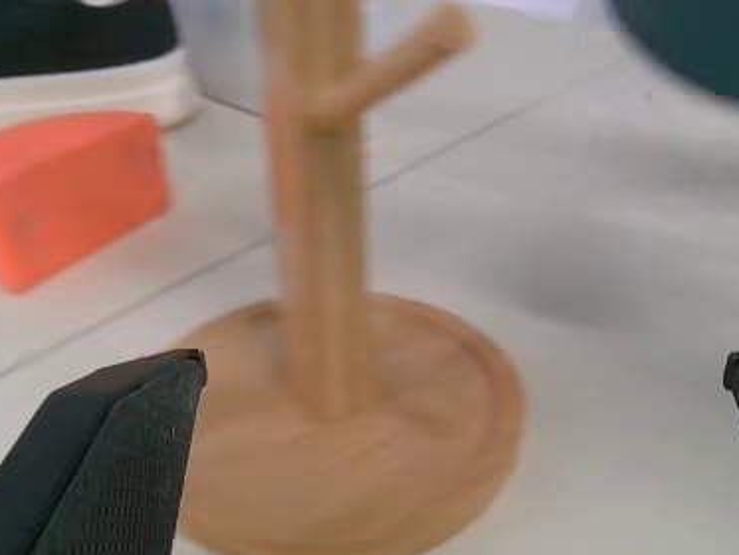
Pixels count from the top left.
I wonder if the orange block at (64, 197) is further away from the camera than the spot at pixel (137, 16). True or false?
false

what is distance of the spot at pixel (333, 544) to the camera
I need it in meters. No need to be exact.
Looks like 0.21 m.

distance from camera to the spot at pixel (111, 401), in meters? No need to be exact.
The camera is 0.08 m from the spot at pixel (111, 401).

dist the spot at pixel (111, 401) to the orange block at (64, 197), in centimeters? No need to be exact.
The distance is about 29 cm.

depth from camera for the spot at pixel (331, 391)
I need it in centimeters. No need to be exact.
It's about 24 cm away.

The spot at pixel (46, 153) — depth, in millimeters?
Roughly 336 mm.

